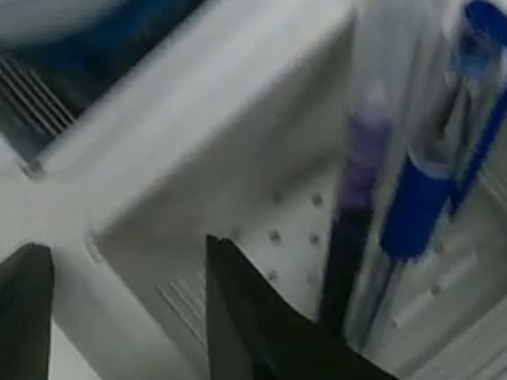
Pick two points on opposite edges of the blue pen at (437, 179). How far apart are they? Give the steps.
Actual span: about 1.3 cm
Opposite edges: (404, 167), (469, 192)
Span in pixels = sqrt((469 - 404)^2 + (192 - 167)^2) = 70 px
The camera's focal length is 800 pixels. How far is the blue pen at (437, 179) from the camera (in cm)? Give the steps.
Depth = focal length * actual span / span in pixels = 800 * 1.3 / 70 = 14.9 cm
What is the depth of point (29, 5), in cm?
12.2
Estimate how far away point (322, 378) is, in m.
0.083
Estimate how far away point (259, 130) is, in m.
0.163
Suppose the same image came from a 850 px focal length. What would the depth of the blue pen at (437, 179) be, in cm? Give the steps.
Depth = focal length * actual span / span in pixels = 850 * 1.3 / 70 = 15.8 cm
